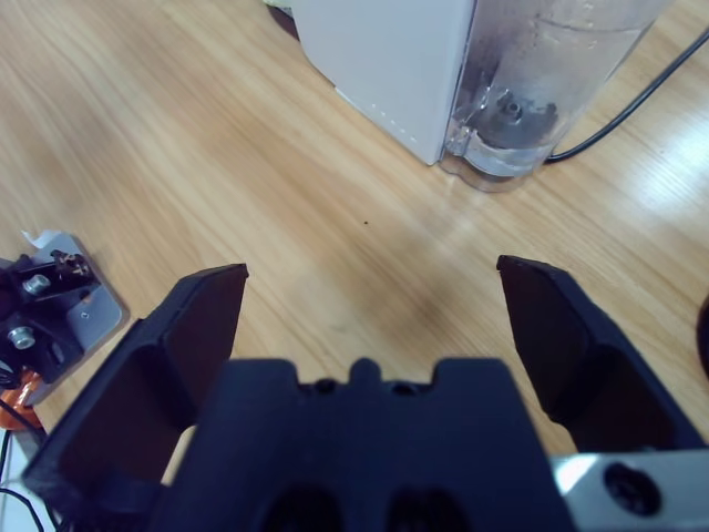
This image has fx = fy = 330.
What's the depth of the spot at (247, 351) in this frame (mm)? 258 millimetres.
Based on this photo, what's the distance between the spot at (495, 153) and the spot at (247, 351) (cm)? 23.7 centimetres.
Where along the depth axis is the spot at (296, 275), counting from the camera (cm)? 27.1 centimetres.
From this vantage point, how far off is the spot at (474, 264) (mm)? 262 millimetres.
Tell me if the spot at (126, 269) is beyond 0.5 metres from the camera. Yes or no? No.
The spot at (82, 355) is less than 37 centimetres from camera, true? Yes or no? Yes.
